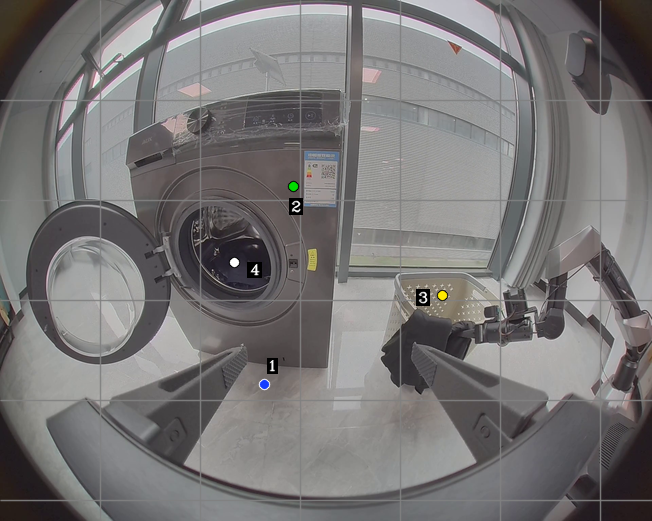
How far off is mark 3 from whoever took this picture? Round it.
0.67 m
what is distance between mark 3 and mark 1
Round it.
0.80 m
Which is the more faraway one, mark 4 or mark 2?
mark 4
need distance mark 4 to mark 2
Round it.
0.45 m
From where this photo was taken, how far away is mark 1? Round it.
0.55 m
